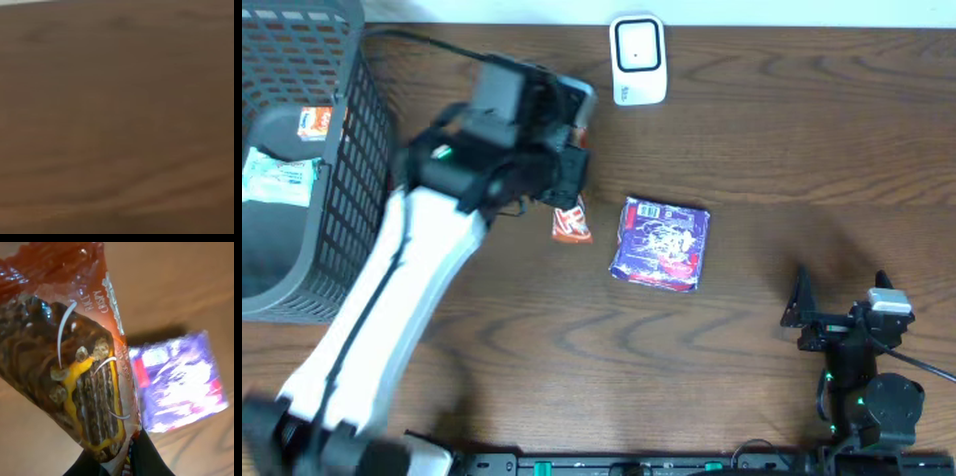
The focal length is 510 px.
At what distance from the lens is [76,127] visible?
1.318 ft

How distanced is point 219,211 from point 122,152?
8.1 centimetres

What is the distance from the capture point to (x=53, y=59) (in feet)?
1.602

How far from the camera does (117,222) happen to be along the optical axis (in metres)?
0.324

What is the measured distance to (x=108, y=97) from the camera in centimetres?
43.3

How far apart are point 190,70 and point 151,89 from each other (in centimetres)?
4.6

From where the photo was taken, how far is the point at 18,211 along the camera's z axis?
0.331 metres

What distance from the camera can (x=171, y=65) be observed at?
0.474 meters

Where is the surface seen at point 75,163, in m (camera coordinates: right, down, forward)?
(-0.031, 0.033, 0.367)

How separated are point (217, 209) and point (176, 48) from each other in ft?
0.682

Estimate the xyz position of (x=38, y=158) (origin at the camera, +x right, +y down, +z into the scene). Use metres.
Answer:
(-0.057, 0.030, 0.373)

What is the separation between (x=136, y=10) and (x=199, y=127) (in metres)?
0.219

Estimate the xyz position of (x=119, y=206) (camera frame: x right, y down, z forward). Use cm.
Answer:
(0.1, 5.6, 33.5)

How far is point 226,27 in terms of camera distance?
1.737 ft

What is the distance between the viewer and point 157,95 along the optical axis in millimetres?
434

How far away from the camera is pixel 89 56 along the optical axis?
49.2 cm

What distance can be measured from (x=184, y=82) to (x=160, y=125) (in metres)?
0.064

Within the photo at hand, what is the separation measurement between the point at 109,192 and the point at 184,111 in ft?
0.350
